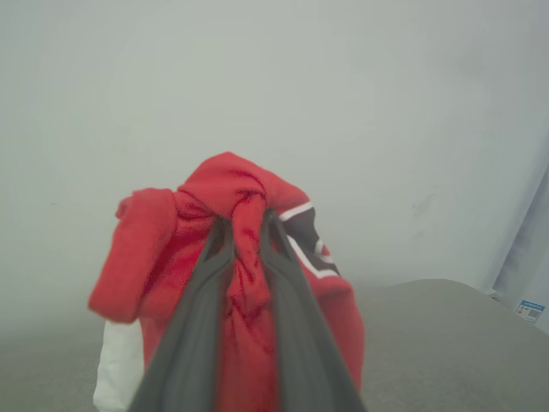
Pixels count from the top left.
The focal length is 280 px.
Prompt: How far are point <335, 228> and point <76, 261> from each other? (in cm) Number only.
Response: 54.3

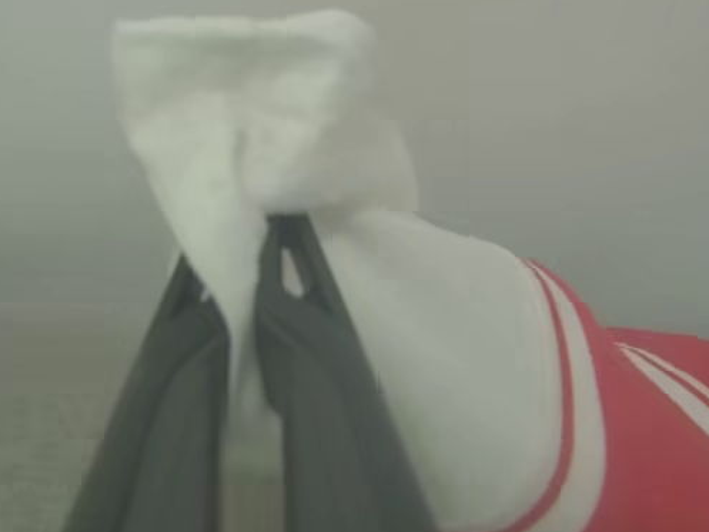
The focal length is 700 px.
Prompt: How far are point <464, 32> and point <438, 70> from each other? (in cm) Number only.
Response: 2.5

